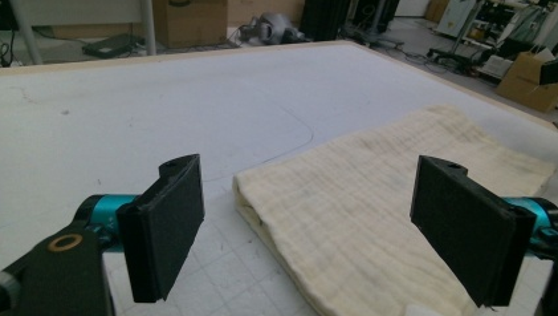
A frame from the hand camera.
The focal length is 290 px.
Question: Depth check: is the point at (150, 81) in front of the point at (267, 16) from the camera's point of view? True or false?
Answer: true

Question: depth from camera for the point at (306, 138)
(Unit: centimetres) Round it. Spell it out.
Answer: twenty-eight centimetres

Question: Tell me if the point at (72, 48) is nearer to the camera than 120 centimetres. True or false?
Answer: false

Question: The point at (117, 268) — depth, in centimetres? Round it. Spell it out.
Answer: fifteen centimetres

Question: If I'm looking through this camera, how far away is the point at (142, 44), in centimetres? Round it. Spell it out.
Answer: two hundred nine centimetres

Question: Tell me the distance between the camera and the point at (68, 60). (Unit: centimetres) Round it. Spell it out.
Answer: one hundred seventy-seven centimetres

